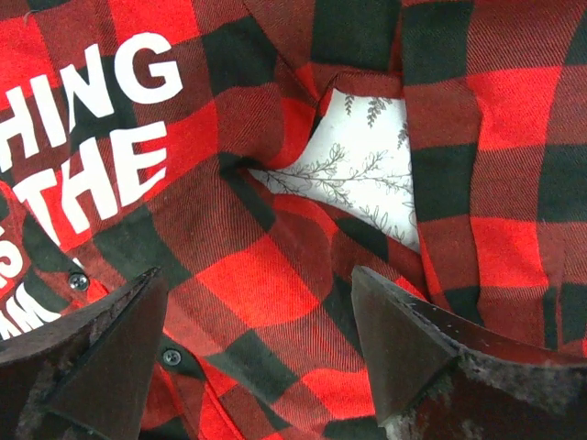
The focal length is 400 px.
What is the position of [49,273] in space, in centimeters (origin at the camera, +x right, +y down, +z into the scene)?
(-14.8, 3.3, 22.8)

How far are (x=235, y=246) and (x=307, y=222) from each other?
0.141 ft

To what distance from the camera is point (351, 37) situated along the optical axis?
179 mm

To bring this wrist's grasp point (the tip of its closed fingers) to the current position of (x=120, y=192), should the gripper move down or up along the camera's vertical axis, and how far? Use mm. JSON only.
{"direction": "up", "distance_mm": 32}

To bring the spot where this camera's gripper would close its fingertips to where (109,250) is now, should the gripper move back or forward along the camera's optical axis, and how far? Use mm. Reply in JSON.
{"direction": "forward", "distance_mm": 21}

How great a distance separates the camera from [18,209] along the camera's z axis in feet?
0.734

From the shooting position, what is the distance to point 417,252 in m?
0.224

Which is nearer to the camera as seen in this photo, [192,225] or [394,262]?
[192,225]

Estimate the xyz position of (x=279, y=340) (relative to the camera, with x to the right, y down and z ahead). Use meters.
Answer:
(-0.007, 0.055, 0.180)

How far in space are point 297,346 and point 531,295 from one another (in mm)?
126

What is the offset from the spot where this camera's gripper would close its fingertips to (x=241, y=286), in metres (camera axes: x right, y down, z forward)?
(-0.009, 0.008, 0.016)

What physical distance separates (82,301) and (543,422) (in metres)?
0.252

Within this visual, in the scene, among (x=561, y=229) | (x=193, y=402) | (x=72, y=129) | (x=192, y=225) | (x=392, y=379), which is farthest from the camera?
(x=193, y=402)

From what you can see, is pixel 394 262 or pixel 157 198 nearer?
pixel 157 198

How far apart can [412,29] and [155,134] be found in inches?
4.66

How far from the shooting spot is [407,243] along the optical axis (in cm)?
22.3

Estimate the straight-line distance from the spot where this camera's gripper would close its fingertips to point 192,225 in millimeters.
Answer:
33

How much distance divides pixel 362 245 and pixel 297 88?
84 mm

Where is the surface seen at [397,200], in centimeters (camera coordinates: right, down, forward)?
(5.4, -1.0, 21.5)

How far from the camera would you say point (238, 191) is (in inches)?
6.27

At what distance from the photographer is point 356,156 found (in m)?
0.208

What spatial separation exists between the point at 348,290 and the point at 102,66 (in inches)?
6.04

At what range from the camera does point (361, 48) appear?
7.11 inches

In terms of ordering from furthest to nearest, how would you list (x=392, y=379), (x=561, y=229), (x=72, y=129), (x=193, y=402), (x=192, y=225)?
(x=193, y=402), (x=561, y=229), (x=72, y=129), (x=192, y=225), (x=392, y=379)

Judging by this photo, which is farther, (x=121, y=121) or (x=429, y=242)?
(x=429, y=242)

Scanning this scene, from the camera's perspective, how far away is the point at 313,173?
214mm

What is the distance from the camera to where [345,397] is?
0.636 feet
